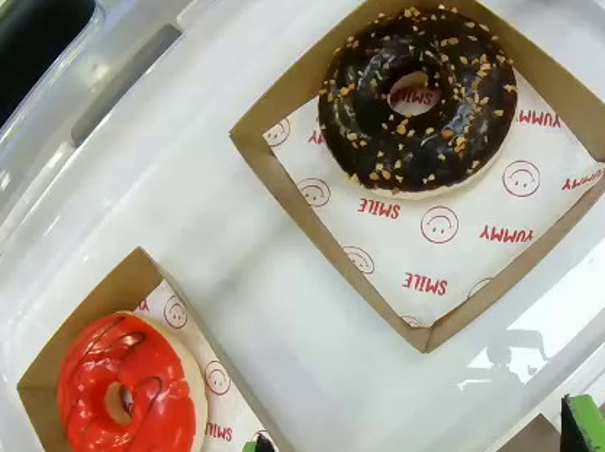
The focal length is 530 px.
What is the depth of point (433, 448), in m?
0.22
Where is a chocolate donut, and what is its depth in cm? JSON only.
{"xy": [391, 151], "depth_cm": 21.9}
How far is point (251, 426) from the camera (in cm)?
24.4
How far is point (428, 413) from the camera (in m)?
0.23
